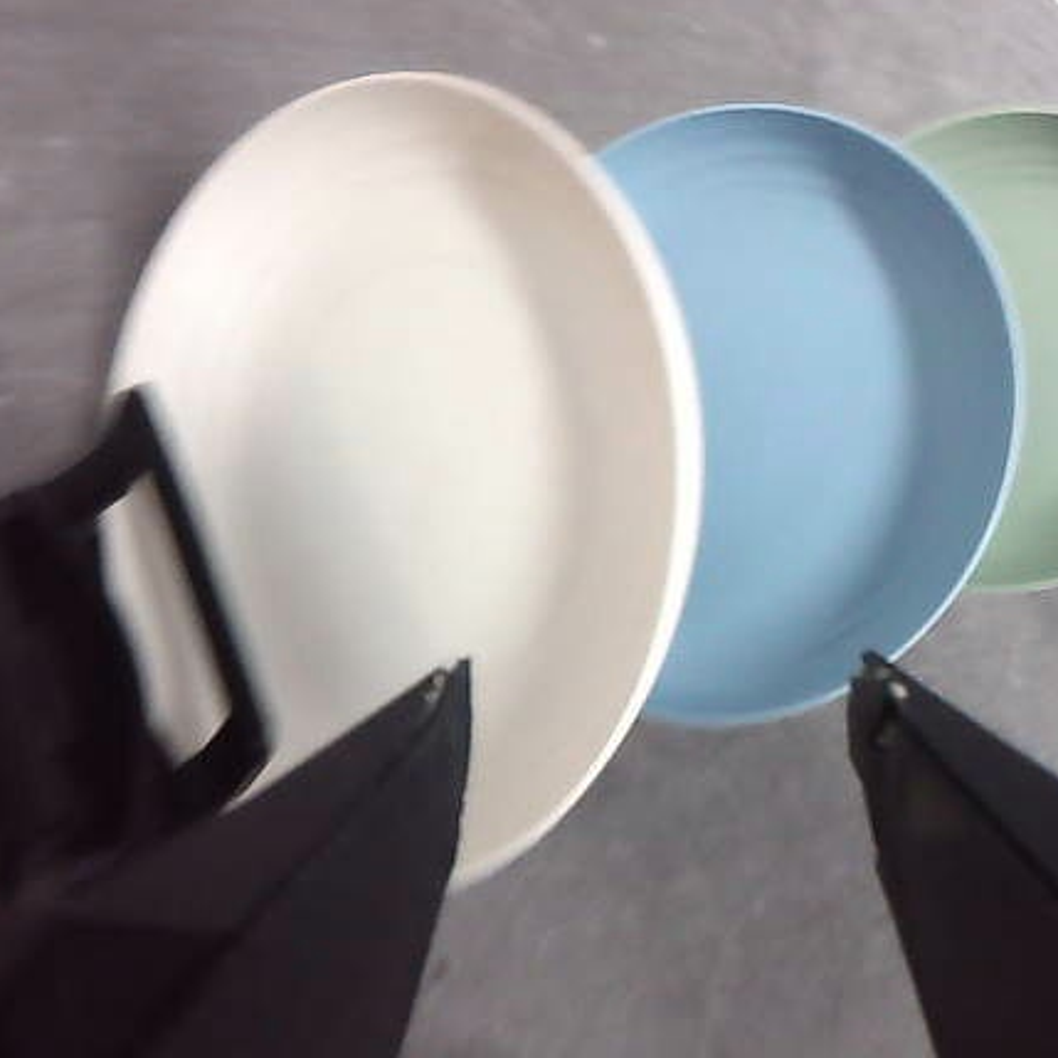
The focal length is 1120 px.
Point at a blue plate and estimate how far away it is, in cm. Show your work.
Location: (839, 292)
Opposite edges: (797, 108), (844, 686)
Size in pixels = √((844 − 797)² + (686 − 108)²) = 580 px
Physical size ≈ 18.7 cm
Depth = focal length × physical size ÷ size in pixels = 1120 × 18.7 ÷ 580 = 36.1 cm
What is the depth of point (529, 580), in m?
0.291
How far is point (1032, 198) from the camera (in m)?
0.475
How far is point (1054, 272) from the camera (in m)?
0.472
